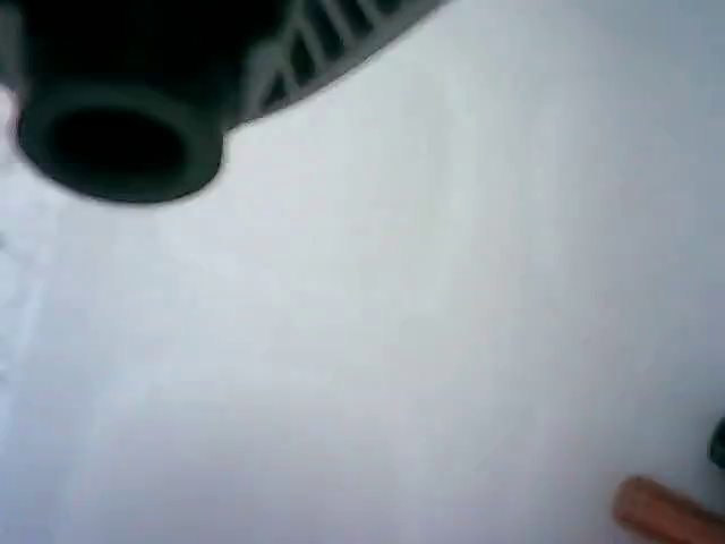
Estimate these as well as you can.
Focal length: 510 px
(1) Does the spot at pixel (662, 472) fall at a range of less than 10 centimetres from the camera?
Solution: No
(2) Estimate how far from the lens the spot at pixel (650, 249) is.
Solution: Approximately 20.3 centimetres
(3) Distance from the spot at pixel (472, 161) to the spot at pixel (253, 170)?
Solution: Approximately 8.4 centimetres
